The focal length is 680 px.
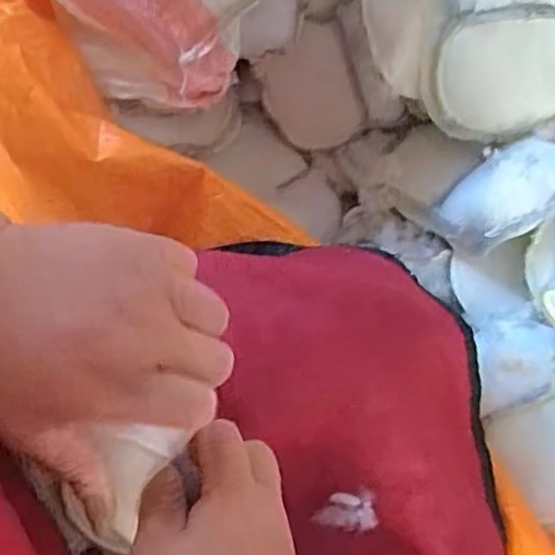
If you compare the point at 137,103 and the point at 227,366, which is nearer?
the point at 227,366

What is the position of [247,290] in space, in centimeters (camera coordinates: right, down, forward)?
(-1.9, 0.8, 43.9)

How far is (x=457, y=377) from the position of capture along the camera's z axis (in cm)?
47.5

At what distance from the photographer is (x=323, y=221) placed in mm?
711

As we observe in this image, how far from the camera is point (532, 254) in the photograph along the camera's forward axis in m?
0.609

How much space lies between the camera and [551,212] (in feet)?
1.880

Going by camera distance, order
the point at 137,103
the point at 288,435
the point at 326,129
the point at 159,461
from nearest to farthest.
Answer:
the point at 159,461
the point at 288,435
the point at 137,103
the point at 326,129

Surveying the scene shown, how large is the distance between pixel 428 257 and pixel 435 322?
168 mm

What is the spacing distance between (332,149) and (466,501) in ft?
1.301

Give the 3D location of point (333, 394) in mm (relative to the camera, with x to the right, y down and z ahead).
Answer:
(35, 74, 435)

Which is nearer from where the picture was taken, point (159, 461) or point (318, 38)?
point (159, 461)

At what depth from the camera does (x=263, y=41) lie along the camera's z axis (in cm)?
63.7

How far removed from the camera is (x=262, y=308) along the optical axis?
43.3cm

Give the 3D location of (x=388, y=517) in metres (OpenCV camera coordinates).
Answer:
(0.071, 0.154, 0.448)

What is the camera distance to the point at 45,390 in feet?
0.881

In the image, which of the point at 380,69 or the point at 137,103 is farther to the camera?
the point at 137,103

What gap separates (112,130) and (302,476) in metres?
0.317

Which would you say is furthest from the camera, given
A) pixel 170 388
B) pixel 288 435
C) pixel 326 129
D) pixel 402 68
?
pixel 326 129

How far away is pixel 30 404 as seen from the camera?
0.887 ft

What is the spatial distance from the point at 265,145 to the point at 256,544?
0.503m

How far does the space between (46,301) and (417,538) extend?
0.295 m

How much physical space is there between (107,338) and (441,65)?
402 millimetres

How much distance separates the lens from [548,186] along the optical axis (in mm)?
575
